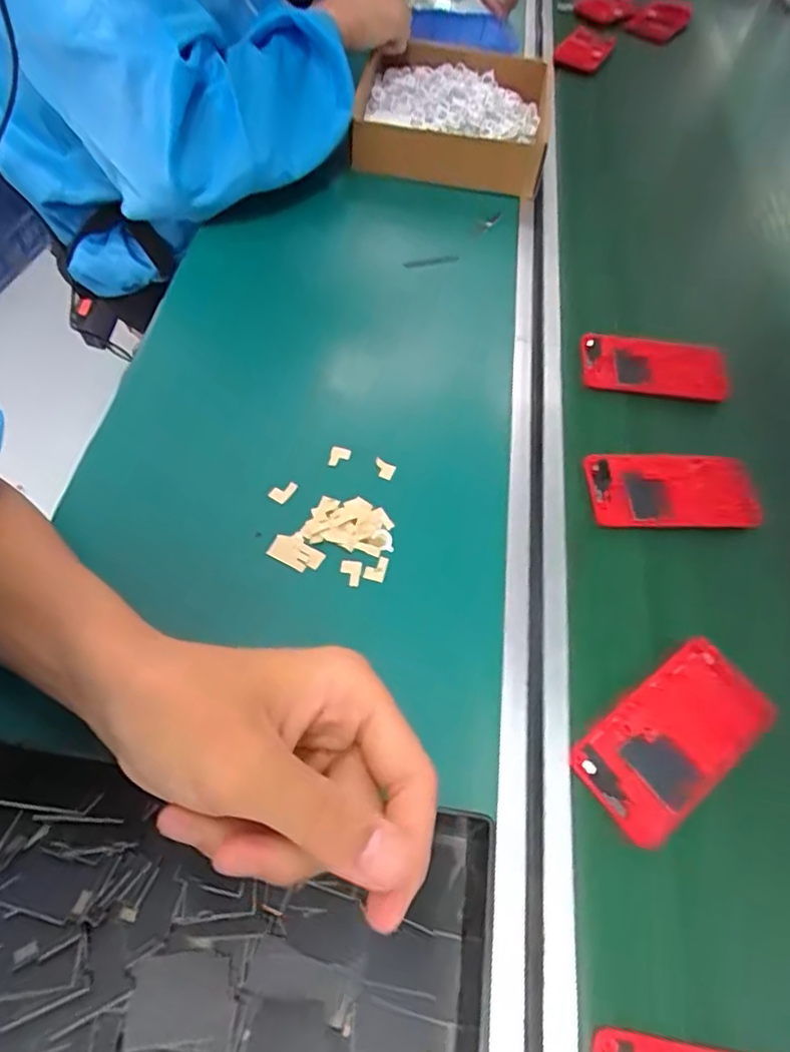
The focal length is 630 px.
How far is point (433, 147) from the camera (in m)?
0.691
